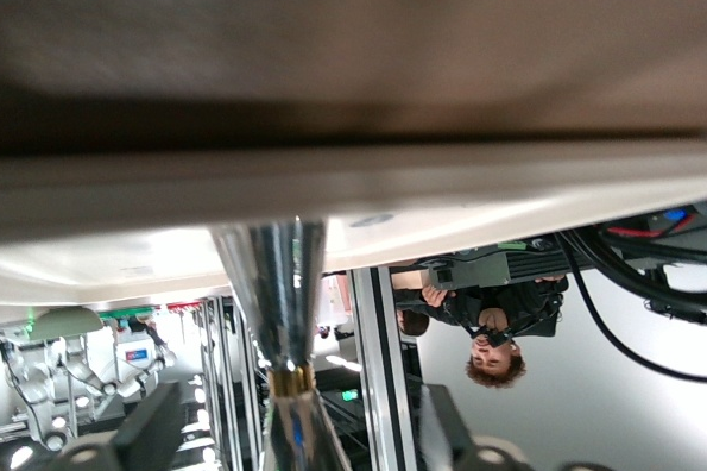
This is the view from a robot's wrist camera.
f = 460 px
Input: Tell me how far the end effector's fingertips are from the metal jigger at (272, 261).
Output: Something like 8.4 cm.
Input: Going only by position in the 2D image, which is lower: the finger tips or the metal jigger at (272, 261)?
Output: The finger tips are lower in the 2D image.
